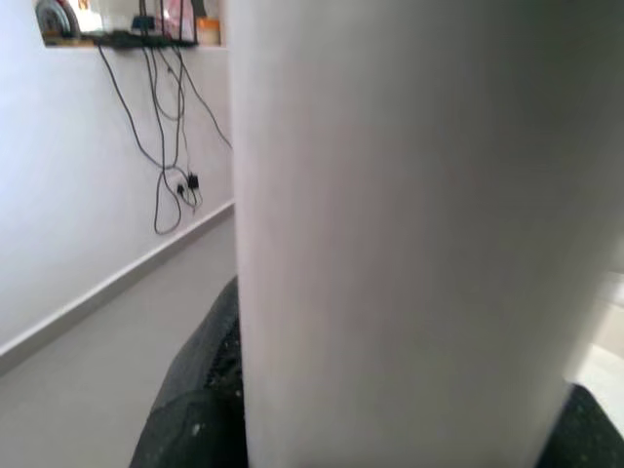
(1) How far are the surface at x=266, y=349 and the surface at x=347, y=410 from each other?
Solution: 15 millimeters
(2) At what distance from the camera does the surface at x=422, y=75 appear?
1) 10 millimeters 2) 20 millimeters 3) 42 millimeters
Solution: 3
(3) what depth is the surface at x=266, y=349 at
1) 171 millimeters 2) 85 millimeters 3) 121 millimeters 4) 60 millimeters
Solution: 4
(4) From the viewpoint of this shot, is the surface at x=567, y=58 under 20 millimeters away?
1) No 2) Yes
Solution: 1
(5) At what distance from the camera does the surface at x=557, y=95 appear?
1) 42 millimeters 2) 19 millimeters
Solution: 1
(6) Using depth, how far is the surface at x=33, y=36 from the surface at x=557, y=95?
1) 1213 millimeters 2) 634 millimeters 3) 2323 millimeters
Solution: 1
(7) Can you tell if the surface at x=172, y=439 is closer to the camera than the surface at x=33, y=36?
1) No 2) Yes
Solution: 2
